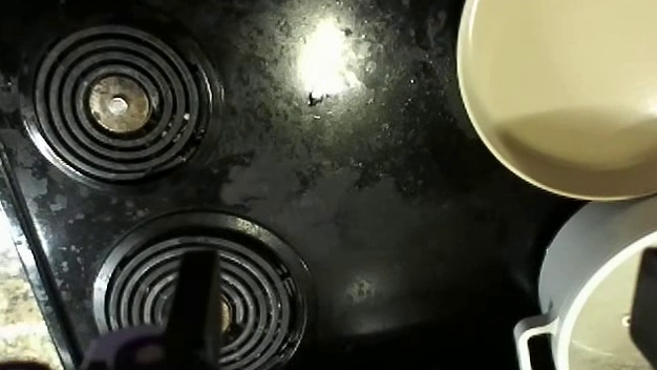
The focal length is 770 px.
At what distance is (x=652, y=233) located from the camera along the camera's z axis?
0.65 meters

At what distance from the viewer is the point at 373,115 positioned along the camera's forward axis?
71.2 cm

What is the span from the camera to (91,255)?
29.68 inches

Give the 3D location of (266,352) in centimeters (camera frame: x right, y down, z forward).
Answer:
(-6.6, 17.7, 80.5)

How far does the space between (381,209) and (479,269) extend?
123mm

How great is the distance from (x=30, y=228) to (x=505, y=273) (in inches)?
18.67

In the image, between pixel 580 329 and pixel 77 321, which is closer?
pixel 580 329

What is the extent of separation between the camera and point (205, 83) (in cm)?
68.7

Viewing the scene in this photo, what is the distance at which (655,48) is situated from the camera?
27.10 inches

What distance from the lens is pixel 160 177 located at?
2.372 feet

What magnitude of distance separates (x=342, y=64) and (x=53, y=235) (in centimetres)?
32.8

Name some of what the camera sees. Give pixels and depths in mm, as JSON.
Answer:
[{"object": "white pot", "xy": [568, 267], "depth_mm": 712}, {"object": "black stove", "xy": [389, 194], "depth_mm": 746}, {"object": "cream pan", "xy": [640, 25], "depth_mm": 680}]

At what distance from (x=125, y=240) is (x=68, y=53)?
0.19 m

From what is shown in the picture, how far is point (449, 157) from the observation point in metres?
0.73

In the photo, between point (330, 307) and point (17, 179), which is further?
point (330, 307)

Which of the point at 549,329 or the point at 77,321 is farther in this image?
the point at 77,321

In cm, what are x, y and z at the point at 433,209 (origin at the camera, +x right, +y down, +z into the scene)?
(10.2, 2.4, 75.5)

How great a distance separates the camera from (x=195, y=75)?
0.68 metres
